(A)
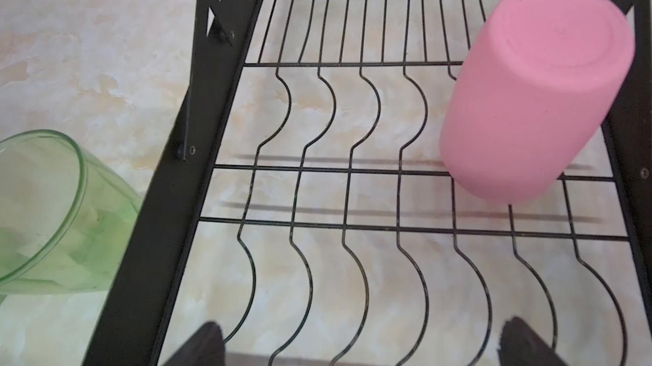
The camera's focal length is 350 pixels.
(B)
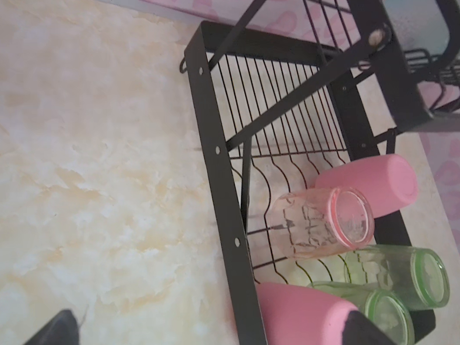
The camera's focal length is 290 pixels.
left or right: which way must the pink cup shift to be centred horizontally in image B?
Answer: Left
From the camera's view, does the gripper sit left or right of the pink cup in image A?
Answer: Left
